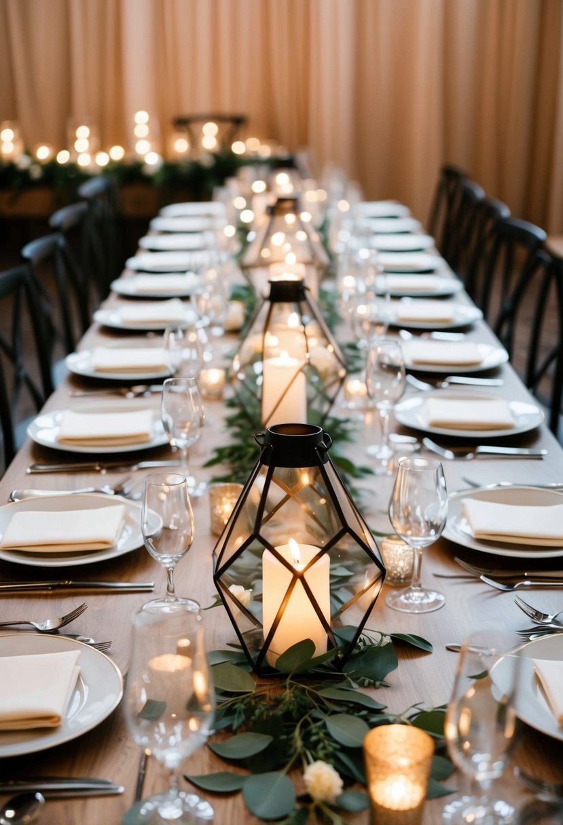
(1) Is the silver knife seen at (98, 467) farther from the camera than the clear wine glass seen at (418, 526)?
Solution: Yes
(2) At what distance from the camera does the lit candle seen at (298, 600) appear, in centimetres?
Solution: ~172.9 cm
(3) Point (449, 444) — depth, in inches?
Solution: ~96.8 in
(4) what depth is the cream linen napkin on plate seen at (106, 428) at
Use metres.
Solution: ~2.462 m
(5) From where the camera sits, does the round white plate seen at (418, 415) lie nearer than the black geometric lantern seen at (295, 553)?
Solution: No
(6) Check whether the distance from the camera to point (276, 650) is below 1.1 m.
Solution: No
